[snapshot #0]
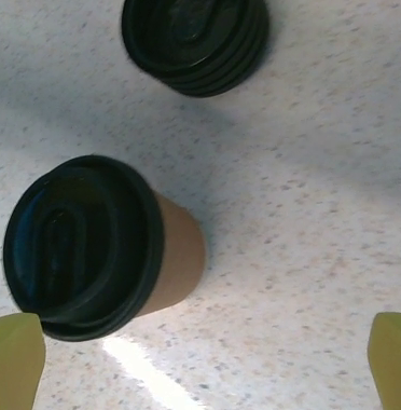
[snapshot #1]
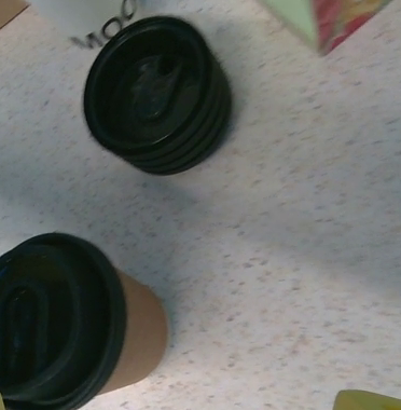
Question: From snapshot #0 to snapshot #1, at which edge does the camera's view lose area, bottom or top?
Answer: Bottom

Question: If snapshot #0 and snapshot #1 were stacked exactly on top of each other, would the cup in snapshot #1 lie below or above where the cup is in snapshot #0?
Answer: Below

